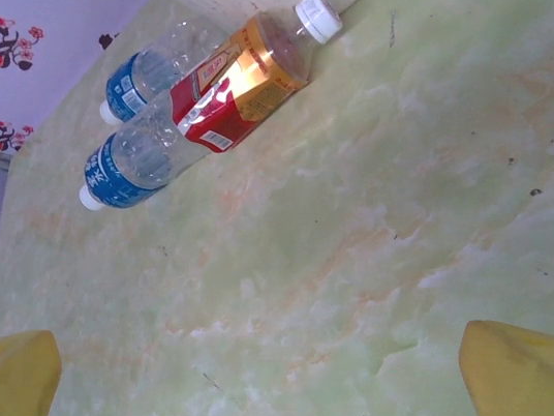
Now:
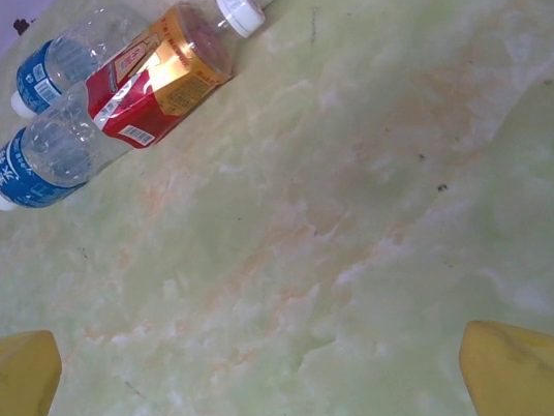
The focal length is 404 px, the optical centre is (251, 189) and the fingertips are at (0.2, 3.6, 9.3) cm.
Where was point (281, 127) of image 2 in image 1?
[359, 130]
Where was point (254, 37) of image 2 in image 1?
[331, 43]
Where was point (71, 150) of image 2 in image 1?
[155, 155]
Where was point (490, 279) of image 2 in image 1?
out of view
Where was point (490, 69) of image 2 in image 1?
out of view
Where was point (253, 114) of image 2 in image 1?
[330, 118]
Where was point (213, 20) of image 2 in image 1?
[292, 28]
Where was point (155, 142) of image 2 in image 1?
[233, 146]
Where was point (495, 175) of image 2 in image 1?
out of view
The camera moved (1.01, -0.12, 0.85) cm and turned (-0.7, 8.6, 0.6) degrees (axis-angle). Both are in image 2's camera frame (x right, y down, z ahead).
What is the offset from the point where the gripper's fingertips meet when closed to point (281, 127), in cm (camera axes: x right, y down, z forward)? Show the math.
Match in image 1: (359, 130)
Lens distortion: small
Corrected for the turn = (359, 130) rotated by (0.7, -8.6, -0.6) degrees = (296, 126)
Disparity in x = 296 − 281 = 15 px
Pixels from centre = 296 − 251 = 45 px
Depth = (focal length × move right − pixels from centre × move ahead) ÷ disparity = (404 × 1.01 − 45 × 0.85) ÷ 15 = (408.04 − 38.25) ÷ 15 = 369.79 ÷ 15 = 24.7 cm
Right of the camera = (x − centre x) × depth ÷ focal length = (281 − 251) × 24.7 ÷ 404 = 1.8 cm
Down from the camera = (y − centre y) × depth ÷ focal length = (127 − 189) × 24.7 ÷ 404 = -3.8 cm
From the fingertips = (right, down, depth) − fingertips = (1.8, -3.8, 24.7) − (0.2, 3.6, 9.3) = (1.6, -7.4, 15.4) cm
Between the fingers? no
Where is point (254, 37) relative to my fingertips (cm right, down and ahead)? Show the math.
Match in image 1: (331, 43)
Lens distortion: small
Corrected for the turn = (331, 43) rotated by (0.7, -8.6, -0.6) degrees = (268, 40)
Disparity in x = 268 − 254 = 14 px
Pixels from centre = 268 − 251 = 17 px
Depth = (focal length × move right − pixels from centre × move ahead) ÷ disparity = (404 × 1.01 − 17 × 0.85) ÷ 14 = (408.04 − 14.45) ÷ 14 = 393.59 ÷ 14 = 28.1 cm
Right of the camera = (x − centre x) × depth ÷ focal length = (254 − 251) × 28.1 ÷ 404 = 0.2 cm
Down from the camera = (y − centre y) × depth ÷ focal length = (37 − 189) × 28.1 ÷ 404 = -10.6 cm
From the fingertips = (right, down, depth) − fingertips = (0.2, -10.6, 28.1) − (0.2, 3.6, 9.3) = (0.0, -14.2, 18.8) cm
Between the fingers? no
